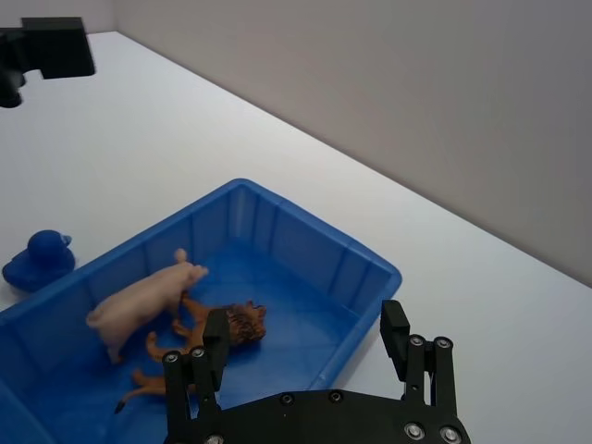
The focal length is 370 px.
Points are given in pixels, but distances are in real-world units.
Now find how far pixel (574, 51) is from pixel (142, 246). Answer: About 43.2 centimeters
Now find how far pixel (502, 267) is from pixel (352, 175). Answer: About 22.5 centimeters
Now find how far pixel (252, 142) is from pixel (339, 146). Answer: About 13.6 centimeters
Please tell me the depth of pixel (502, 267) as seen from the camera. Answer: About 43.0 centimeters
